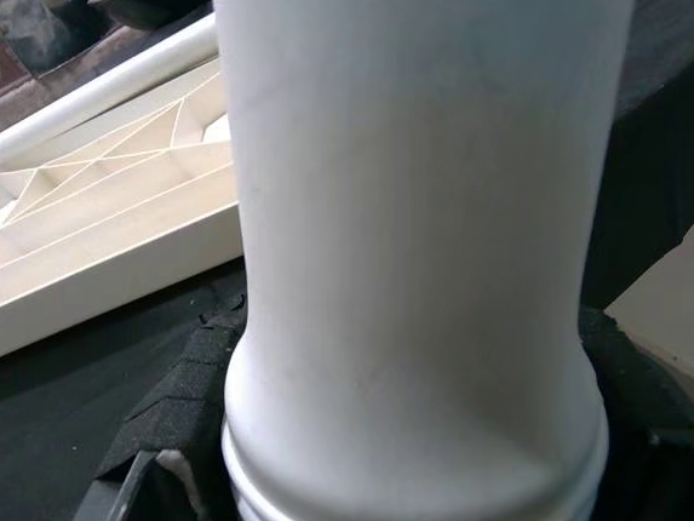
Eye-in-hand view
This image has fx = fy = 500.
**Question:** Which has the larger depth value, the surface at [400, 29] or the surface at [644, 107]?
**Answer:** The surface at [644, 107]

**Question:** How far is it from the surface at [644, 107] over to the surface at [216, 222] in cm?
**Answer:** 23.1 cm

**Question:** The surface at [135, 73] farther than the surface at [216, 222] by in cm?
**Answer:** 22.5 cm

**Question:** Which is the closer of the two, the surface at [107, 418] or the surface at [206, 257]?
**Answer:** The surface at [107, 418]

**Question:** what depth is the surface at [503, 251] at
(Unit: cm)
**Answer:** 5.3 cm

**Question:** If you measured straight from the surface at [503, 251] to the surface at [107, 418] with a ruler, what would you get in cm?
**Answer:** 24.2 cm

